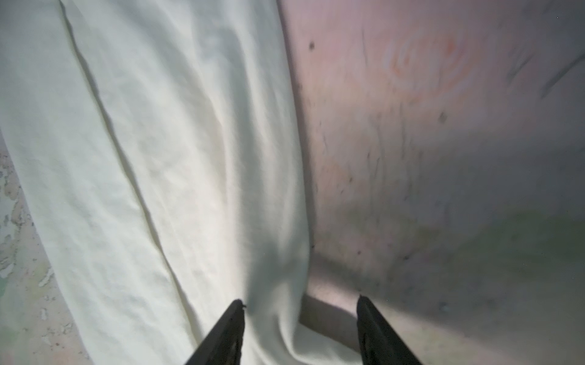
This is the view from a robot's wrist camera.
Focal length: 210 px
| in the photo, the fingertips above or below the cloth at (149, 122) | below |
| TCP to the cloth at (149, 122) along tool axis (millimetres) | 82 |
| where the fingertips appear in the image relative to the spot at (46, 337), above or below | above |
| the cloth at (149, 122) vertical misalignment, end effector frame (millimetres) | 63 up |
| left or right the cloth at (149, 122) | left |
